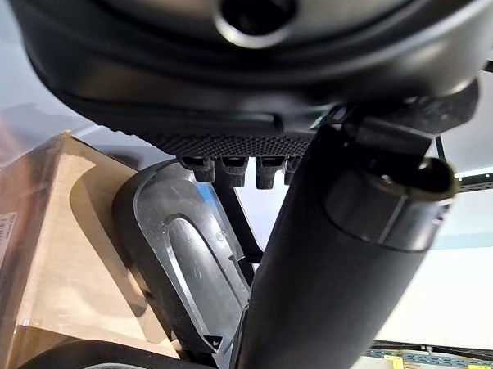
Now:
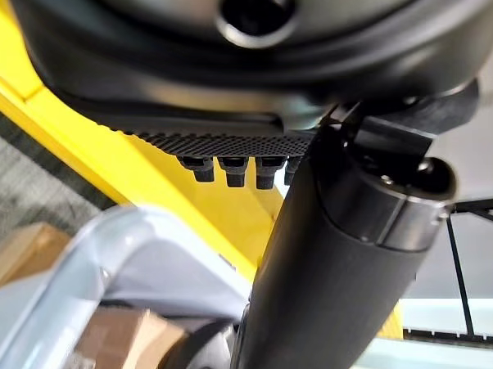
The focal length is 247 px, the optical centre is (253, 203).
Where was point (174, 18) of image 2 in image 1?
on the gripper
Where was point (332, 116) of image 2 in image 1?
on the gripper
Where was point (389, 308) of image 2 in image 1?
on the gripper
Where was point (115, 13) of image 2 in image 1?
on the gripper
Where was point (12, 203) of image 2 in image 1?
out of view
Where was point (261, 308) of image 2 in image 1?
on the gripper
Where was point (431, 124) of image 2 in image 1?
on the gripper
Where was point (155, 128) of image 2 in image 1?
on the gripper
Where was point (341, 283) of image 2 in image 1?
on the gripper
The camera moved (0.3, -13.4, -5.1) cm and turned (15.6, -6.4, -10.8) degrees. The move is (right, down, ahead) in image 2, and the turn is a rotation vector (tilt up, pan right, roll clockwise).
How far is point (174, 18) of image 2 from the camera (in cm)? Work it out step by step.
Same point in image 1: it moves with the camera, so can't triangulate
Depth by eye ≈ 4.1 cm
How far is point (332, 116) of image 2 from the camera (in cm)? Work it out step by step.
Same point in image 1: it moves with the camera, so can't triangulate
Depth by eye ≈ 5.5 cm
